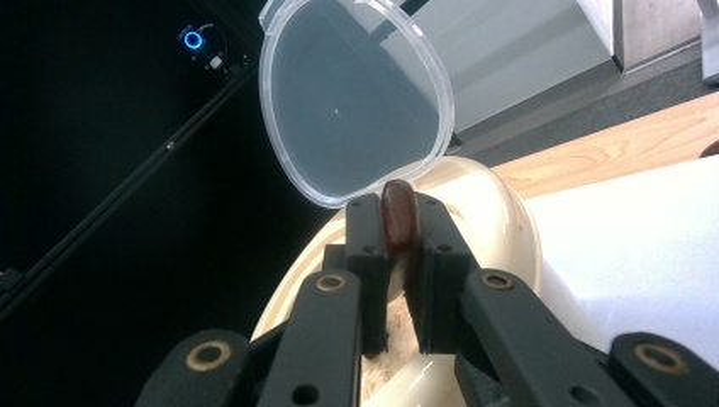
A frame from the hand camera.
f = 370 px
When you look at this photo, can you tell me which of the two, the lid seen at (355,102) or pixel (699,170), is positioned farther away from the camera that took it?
Pixel (699,170) is more distant.
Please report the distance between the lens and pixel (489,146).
1.918 meters, roughly.
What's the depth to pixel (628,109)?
Roughly 1.405 meters.
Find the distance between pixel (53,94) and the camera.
1.010 meters from the camera.
